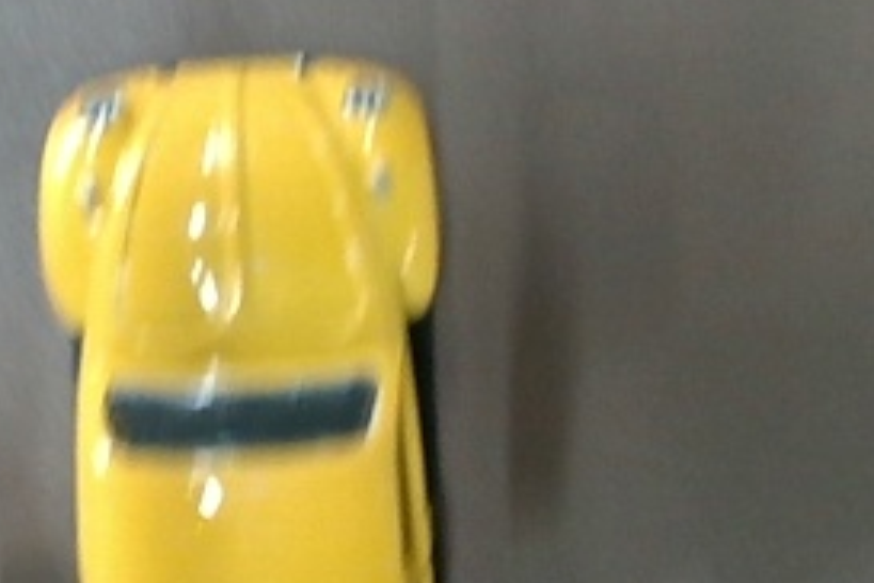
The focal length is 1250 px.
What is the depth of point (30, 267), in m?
0.164
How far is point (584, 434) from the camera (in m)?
0.168
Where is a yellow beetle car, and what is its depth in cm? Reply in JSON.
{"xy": [238, 209], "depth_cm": 13.1}
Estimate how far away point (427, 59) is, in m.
0.163
